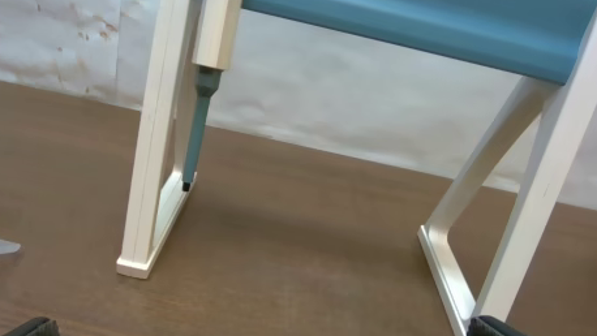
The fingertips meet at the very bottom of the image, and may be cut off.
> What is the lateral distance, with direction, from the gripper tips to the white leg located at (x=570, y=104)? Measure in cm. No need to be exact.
21cm right
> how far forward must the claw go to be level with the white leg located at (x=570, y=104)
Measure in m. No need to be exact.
0.22m
